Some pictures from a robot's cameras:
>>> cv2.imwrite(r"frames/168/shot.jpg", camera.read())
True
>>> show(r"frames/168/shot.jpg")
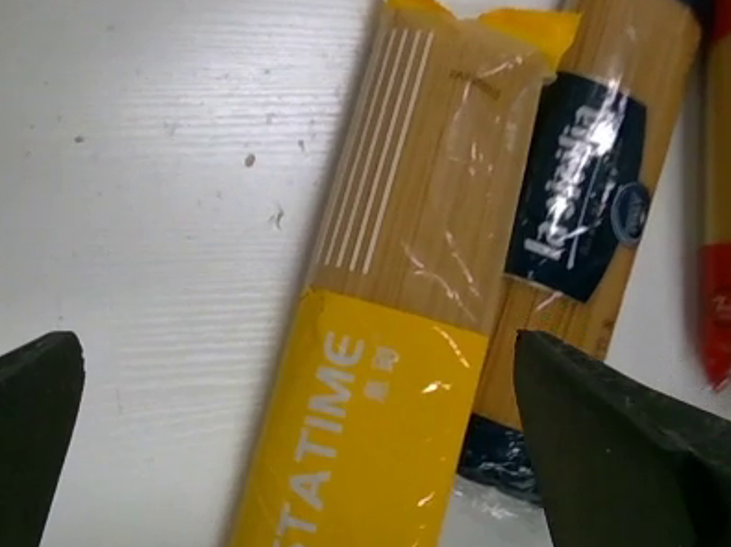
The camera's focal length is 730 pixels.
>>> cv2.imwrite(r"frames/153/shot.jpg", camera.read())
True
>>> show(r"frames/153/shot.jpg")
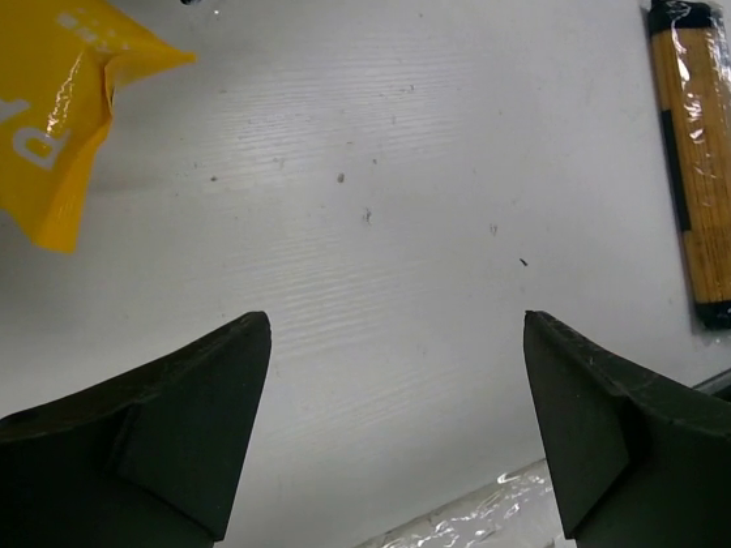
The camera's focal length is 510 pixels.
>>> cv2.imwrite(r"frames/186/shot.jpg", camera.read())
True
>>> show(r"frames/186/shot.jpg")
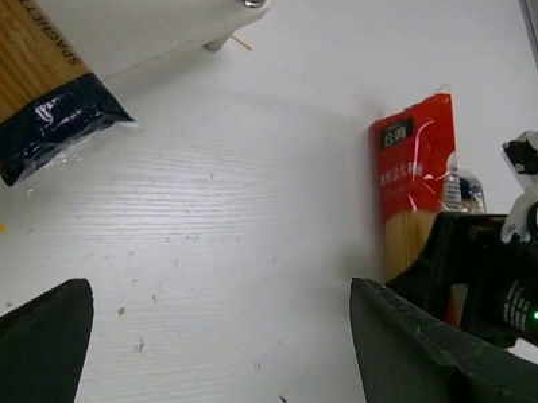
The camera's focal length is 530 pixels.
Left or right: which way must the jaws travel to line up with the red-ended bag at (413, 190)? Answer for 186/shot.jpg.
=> right
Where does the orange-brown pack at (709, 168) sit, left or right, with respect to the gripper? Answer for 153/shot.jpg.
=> right
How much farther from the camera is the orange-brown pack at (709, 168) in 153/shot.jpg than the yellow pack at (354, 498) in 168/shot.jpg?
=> 12.7 centimeters
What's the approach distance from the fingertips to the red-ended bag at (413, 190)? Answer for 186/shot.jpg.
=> 23.3 centimeters
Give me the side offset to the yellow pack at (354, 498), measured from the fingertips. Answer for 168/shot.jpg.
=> right: 1.9 centimeters
